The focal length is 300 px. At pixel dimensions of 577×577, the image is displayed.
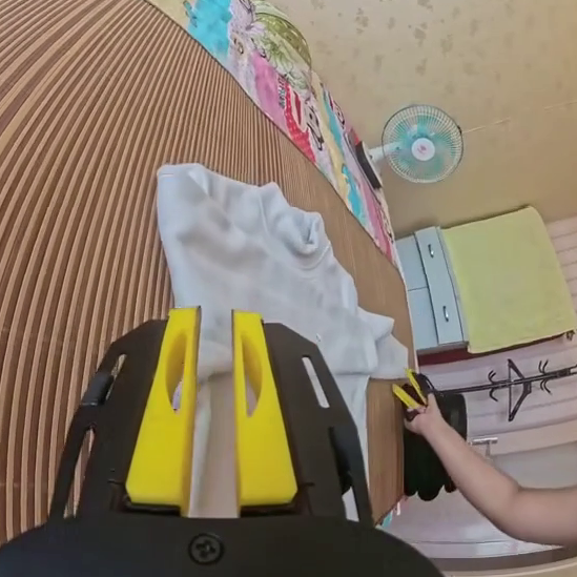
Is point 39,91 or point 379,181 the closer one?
point 39,91

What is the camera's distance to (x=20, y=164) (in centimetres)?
12.5

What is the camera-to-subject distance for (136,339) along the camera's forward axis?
9.2 centimetres

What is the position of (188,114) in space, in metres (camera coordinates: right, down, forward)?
(-0.102, -0.200, 0.292)

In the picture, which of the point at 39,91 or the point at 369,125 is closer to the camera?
the point at 39,91

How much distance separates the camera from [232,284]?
0.855ft

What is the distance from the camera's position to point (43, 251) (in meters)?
0.132

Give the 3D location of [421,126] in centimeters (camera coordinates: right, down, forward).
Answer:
(55.5, -63.7, 105.5)

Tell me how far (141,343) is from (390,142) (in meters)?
1.349

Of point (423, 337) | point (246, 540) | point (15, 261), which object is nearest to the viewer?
point (246, 540)

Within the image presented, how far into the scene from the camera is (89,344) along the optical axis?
14.6cm

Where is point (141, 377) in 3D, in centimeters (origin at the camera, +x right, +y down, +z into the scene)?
(-4.4, 2.7, 7.9)

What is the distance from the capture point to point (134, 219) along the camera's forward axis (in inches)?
7.81

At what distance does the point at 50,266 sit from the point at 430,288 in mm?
2053

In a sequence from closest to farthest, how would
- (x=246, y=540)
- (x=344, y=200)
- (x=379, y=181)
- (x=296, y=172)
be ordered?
(x=246, y=540) < (x=296, y=172) < (x=344, y=200) < (x=379, y=181)

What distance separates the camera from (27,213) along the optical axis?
126 mm

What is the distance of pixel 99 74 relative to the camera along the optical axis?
193 millimetres

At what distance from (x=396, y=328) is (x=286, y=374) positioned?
85.7cm

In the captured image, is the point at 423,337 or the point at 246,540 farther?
the point at 423,337

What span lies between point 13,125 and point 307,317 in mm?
353

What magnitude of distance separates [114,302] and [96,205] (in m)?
0.071

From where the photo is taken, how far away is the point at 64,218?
0.486 feet

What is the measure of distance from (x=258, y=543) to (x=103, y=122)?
0.275m
